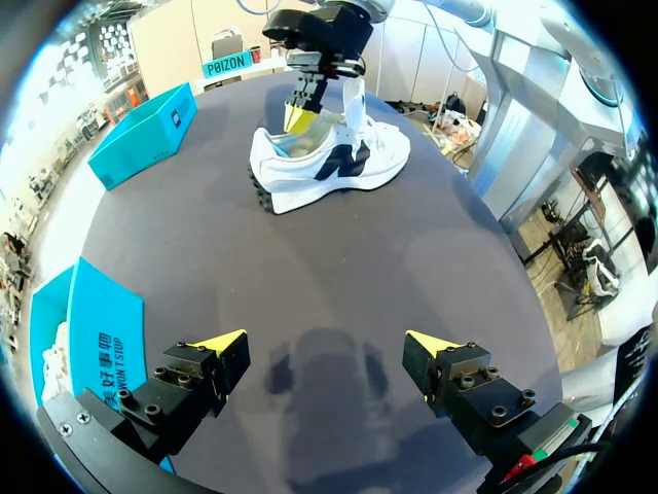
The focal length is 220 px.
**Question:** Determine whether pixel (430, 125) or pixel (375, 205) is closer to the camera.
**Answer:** pixel (375, 205)

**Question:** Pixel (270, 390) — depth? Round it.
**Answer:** 0.20 meters

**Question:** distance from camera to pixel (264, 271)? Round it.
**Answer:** 0.28 meters

